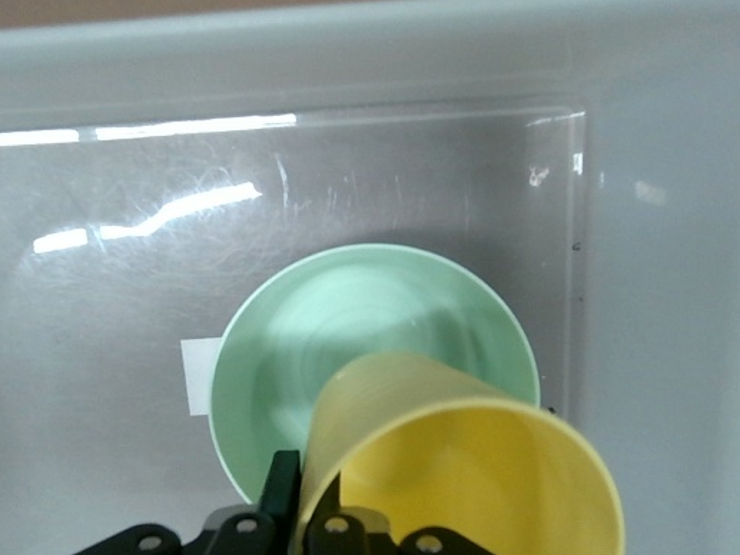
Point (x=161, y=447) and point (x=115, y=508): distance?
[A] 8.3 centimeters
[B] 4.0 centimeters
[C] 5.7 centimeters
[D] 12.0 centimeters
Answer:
B
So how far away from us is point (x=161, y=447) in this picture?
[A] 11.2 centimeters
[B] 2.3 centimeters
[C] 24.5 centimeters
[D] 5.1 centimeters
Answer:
C
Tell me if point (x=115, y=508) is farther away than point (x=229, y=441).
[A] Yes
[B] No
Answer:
A
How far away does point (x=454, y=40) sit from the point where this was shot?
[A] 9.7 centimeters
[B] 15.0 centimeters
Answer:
B
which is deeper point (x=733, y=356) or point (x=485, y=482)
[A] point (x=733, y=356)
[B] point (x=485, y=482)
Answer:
B
